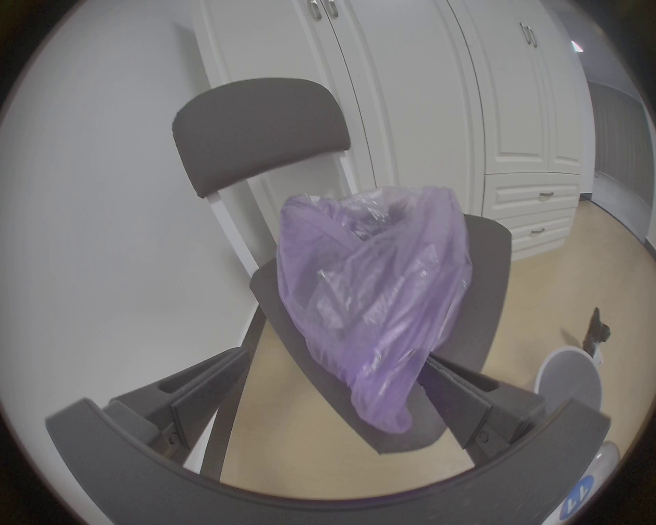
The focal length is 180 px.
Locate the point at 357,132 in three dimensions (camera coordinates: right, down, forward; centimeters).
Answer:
(8.3, -36.7, 42.4)

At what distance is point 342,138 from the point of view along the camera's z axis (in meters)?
0.39

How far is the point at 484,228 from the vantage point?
0.24 metres

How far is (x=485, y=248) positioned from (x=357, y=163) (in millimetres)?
412

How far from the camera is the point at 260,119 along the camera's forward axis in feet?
0.87

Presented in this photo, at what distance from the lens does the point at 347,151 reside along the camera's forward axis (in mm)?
458

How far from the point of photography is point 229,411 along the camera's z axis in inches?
17.60

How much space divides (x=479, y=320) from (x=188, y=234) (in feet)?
2.37

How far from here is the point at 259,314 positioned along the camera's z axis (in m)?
0.78

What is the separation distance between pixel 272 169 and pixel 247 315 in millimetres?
612

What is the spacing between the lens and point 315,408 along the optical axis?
17.69 inches

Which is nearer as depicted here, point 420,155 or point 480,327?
point 480,327

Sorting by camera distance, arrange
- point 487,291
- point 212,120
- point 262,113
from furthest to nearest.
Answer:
point 262,113
point 212,120
point 487,291

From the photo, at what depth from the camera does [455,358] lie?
0.378ft

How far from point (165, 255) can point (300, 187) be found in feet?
1.50

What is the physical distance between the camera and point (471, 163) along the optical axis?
42.8 centimetres

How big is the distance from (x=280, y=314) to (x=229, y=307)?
0.52m

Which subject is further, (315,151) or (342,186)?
(342,186)

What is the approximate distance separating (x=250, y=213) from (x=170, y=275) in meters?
0.53

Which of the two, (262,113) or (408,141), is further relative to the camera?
(408,141)

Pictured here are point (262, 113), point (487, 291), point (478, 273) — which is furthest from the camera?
point (262, 113)

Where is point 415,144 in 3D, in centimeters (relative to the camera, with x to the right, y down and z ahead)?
(25.9, -34.8, 42.6)

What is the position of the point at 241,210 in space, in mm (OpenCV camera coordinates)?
(-424, -258, 795)
